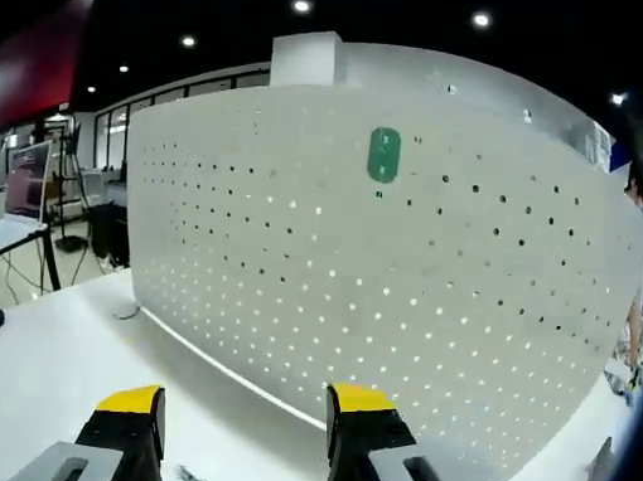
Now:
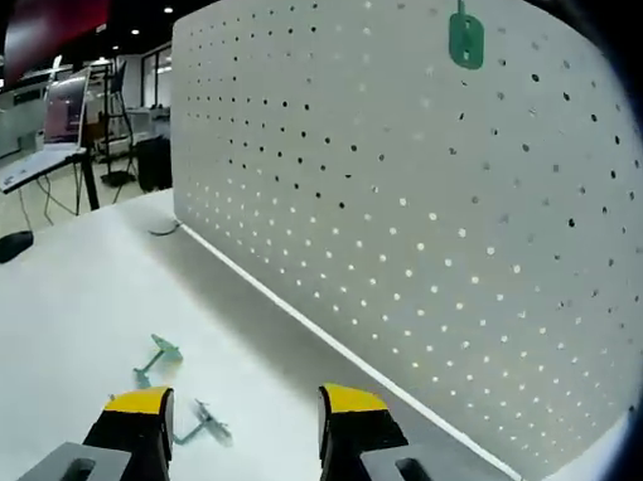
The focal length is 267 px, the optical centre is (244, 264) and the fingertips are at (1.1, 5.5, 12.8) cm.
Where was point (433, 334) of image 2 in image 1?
[397, 384]
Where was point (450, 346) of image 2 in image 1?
[414, 391]
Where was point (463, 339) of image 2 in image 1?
[424, 383]
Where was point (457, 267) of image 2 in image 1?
[411, 328]
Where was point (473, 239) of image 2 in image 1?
[422, 306]
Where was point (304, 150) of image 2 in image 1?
[255, 234]
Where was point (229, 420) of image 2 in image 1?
[207, 477]
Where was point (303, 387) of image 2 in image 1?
[272, 449]
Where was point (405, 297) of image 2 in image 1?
[368, 359]
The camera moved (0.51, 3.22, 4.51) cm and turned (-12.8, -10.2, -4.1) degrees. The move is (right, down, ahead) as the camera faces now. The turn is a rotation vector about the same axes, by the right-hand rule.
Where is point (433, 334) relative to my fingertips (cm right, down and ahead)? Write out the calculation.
Match in image 1: (397, 384)
Lens distortion: too large to triangulate
Depth by eye ≈ 17.9 cm
Right of the camera ≈ 15.9 cm
Down from the camera ≈ 5.9 cm
Offset = (right, down, depth) - fingertips = (15.9, 5.9, 17.9) - (1.1, 5.5, 12.8) = (14.8, 0.4, 5.1) cm
Between the fingers? no
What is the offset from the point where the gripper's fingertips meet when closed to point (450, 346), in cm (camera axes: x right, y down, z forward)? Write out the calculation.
Match in image 1: (414, 391)
Lens distortion: too large to triangulate
Depth by eye ≈ 16.7 cm
Right of the camera ≈ 17.3 cm
Down from the camera ≈ 6.9 cm
Offset = (right, down, depth) - fingertips = (17.3, 6.9, 16.7) - (1.1, 5.5, 12.8) = (16.2, 1.4, 3.9) cm
Between the fingers? no
